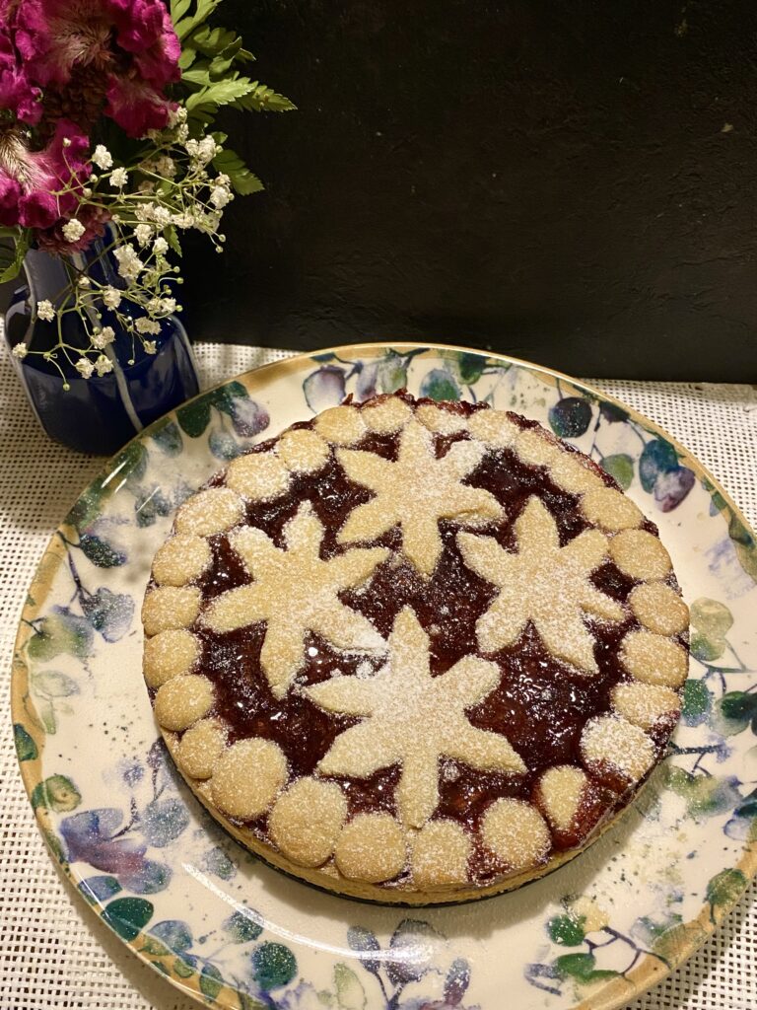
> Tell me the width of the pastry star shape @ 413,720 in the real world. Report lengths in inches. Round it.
4 in
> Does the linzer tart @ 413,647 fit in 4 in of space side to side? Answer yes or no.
no
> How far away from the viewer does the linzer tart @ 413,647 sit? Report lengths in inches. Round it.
24 in
